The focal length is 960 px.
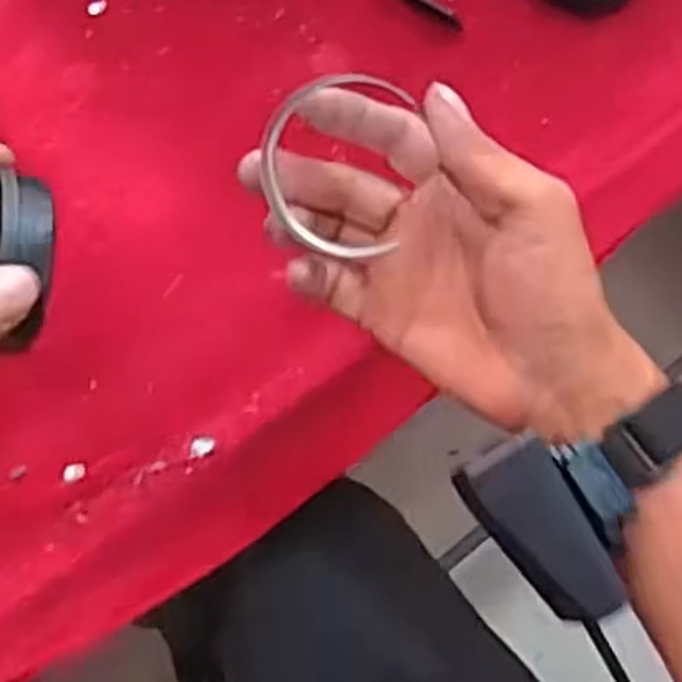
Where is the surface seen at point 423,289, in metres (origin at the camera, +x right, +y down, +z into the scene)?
(0.036, -0.023, 0.412)

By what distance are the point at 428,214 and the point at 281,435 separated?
0.127 meters

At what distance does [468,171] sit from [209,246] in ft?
0.606

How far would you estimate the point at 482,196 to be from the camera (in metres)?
0.365

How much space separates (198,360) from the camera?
0.471m

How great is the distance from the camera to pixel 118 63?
1.863ft

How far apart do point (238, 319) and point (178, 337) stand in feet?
0.098

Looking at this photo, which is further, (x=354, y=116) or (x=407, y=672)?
(x=407, y=672)

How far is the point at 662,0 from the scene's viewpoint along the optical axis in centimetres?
53.3

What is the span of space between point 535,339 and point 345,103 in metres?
0.123

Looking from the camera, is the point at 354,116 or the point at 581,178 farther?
the point at 581,178

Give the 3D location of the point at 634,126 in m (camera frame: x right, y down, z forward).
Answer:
(0.163, -0.119, 0.513)

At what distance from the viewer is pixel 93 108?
1.802ft

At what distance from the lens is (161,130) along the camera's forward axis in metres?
0.543

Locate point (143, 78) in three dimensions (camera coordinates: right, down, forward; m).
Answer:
(-0.115, -0.156, 0.563)

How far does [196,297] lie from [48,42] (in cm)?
21.0

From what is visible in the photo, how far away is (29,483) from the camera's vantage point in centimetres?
44.8

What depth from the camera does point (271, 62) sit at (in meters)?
0.566

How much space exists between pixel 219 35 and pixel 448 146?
272 mm

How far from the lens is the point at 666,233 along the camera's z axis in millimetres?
1180
